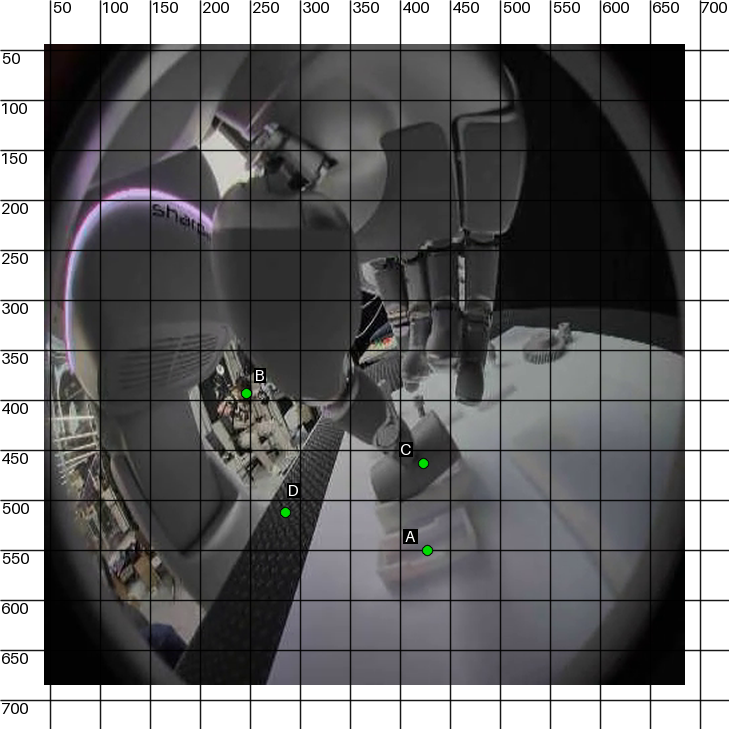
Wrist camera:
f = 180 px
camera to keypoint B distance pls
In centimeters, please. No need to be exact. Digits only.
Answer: 227
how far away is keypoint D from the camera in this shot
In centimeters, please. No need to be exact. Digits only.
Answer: 17
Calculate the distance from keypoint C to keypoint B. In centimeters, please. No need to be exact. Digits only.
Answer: 285
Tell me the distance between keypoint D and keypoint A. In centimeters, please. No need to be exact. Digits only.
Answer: 17
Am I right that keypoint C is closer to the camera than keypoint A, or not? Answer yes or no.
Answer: no
